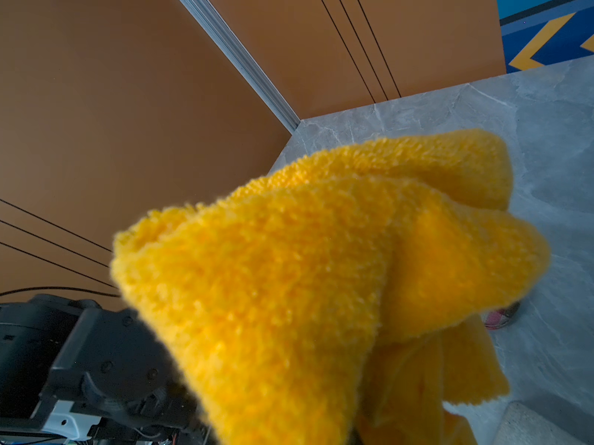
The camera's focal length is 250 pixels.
pixel of the fluffy yellow cloth: [322, 277]
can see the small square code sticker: No
